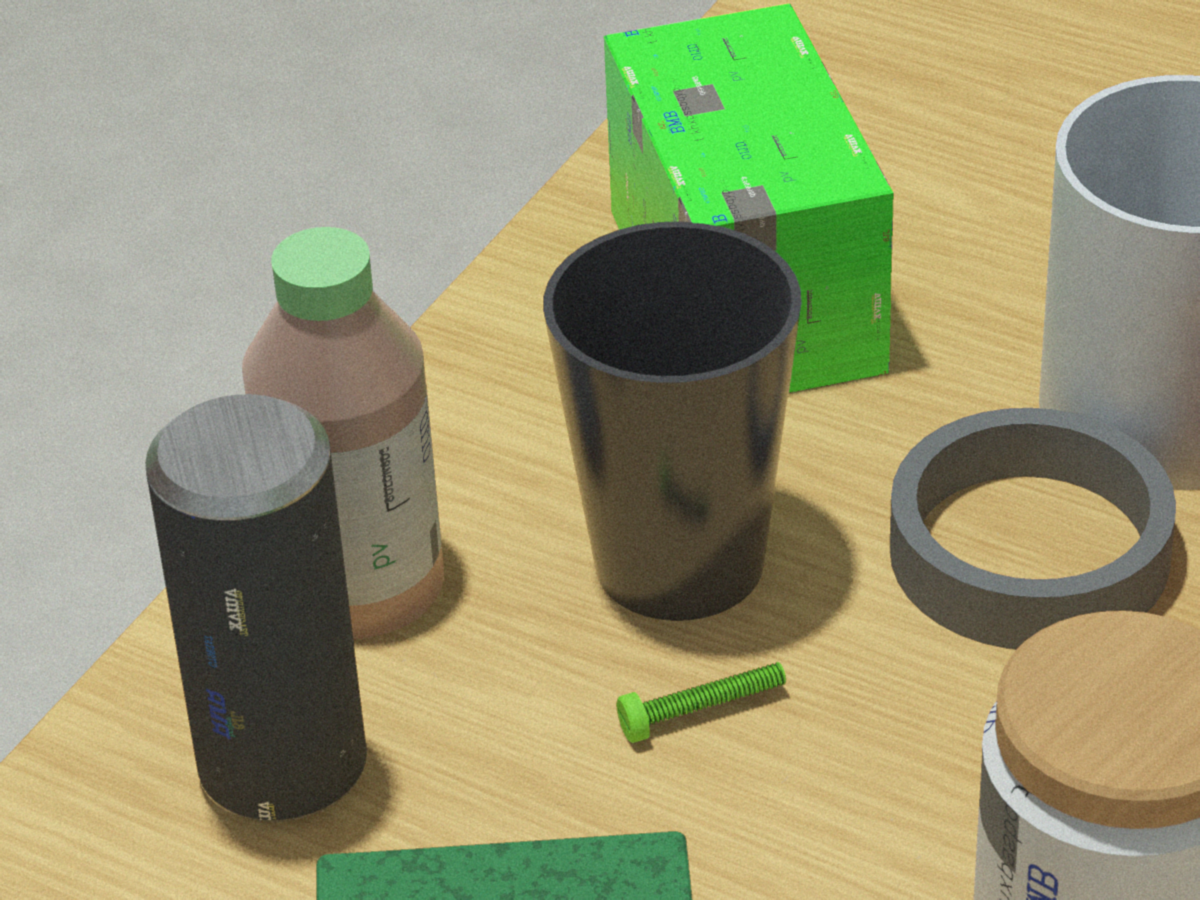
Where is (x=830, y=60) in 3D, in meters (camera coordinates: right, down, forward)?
(0.092, -0.156, 1.301)

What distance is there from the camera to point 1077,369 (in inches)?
42.90

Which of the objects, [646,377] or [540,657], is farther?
[540,657]

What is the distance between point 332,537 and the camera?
944 millimetres

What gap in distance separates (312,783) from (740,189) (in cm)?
25.9

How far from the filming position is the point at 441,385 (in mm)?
1157

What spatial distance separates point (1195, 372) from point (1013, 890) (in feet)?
0.785

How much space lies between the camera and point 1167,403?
107.6 cm

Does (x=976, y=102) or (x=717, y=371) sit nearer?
(x=717, y=371)

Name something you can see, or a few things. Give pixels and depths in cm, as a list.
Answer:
- bottle (363,417): 100.2 cm

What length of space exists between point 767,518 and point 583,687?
0.081m

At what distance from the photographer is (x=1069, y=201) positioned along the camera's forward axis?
1.056 meters

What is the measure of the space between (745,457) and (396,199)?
4.820 feet

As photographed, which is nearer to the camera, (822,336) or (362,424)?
(362,424)

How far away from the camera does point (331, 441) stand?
1006mm

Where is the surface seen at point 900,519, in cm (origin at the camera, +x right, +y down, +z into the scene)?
(9.8, 2.3, 106.0)

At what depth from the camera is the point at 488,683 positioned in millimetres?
1044

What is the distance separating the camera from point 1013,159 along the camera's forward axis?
1.246m
